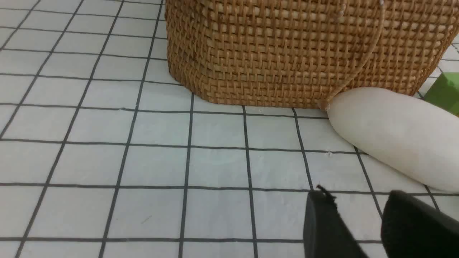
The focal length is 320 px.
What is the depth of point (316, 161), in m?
0.270
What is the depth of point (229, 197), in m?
0.237
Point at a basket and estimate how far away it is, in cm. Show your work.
Position in the image: (266, 53)
Edge pixels: (167, 55), (442, 55)
Apparent size = 442 - 167 = 275 px
Real size: about 24.6 cm
Depth = focal length * real size / apparent size = 320 * 24.6 / 275 = 28.6 cm
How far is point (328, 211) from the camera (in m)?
0.096
